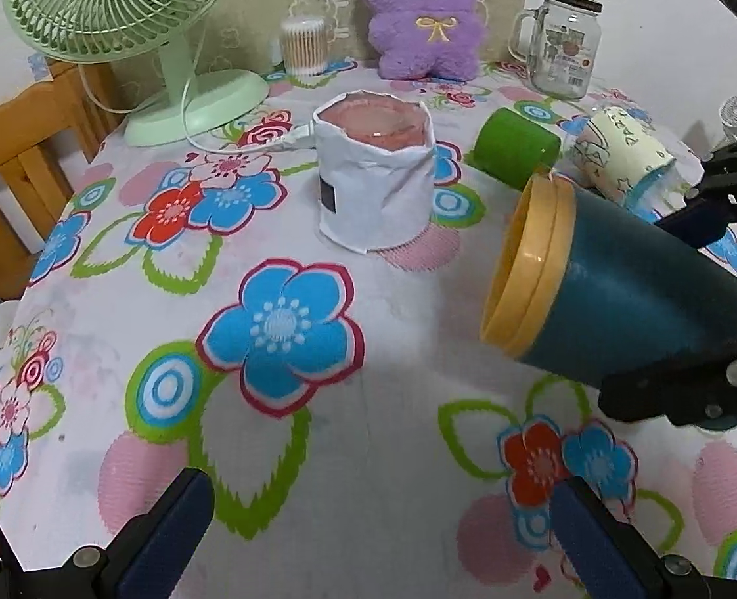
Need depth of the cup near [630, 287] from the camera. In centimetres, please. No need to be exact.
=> Roughly 10 cm
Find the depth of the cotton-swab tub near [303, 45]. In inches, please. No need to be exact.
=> Roughly 17 in
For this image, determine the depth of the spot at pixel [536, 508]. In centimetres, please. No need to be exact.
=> Roughly 14 cm
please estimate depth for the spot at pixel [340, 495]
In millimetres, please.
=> Roughly 148 mm
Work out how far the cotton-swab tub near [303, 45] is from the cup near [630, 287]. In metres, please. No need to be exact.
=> Roughly 0.47 m
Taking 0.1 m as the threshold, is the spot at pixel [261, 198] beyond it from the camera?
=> Yes
